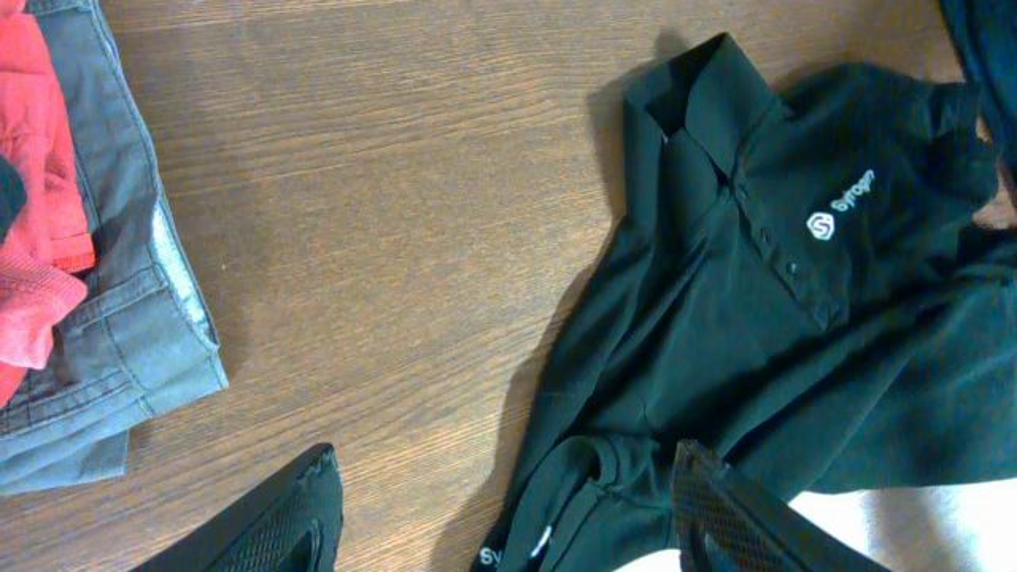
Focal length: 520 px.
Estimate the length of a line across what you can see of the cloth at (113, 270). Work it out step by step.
Physical span ≈ 22.2 cm
Edge pixels: (113, 40), (113, 474)
Span in pixels = 474 - 40 = 434 px
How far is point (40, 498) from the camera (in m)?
0.26
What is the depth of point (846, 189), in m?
0.43
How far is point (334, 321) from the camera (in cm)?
31.0
